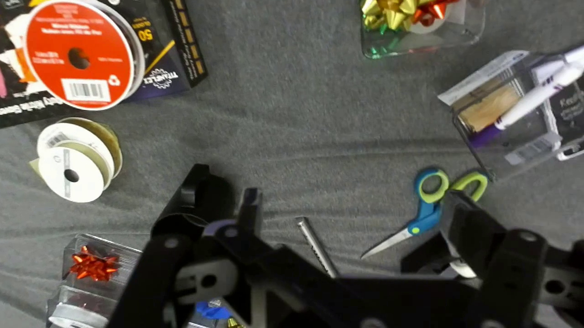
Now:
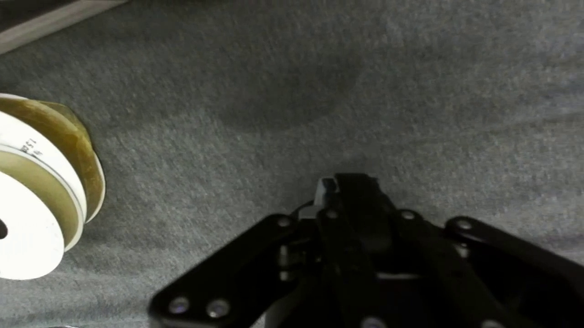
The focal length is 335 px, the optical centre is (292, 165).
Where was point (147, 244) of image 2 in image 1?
[138, 194]
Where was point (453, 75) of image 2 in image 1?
[277, 135]
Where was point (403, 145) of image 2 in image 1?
[259, 161]
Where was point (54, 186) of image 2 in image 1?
[101, 161]
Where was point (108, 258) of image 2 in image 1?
[118, 199]
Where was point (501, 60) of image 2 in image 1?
[296, 131]
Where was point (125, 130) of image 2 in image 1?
[134, 139]
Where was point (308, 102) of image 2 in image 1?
[217, 137]
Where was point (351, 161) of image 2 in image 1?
[236, 165]
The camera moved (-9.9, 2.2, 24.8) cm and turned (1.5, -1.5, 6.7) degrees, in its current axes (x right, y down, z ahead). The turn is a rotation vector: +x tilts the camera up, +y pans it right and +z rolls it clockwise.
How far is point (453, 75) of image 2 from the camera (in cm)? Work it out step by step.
Same point in image 1: (277, 135)
Lens distortion: small
Corrected for the turn = (277, 135) rotated by (-1.5, 1.5, -6.7) degrees = (283, 145)
Shift in x = 283 - 453 = -170 px
Pixels from centre = 283 - 292 = -9 px
Depth = (focal length · move right - pixels from centre · move ahead) / shift = (335 · (-9.9) - (-9) · 24.8) / (-170) = (-3316.5 - (-223.2)) / (-170) = -3093.3 / (-170) = 18.2 cm
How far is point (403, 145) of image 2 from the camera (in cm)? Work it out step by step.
Same point in image 1: (259, 161)
Lens distortion: small
Corrected for the turn = (259, 161) rotated by (-1.5, 1.5, -6.7) degrees = (268, 173)
Shift in x = 268 - 403 = -135 px
Pixels from centre = 268 - 292 = -24 px
Depth = (focal length · move right - pixels from centre · move ahead) / shift = (335 · (-9.9) - (-24) · 24.8) / (-135) = (-3316.5 - (-595.2)) / (-135) = -2721.3 / (-135) = 20.2 cm
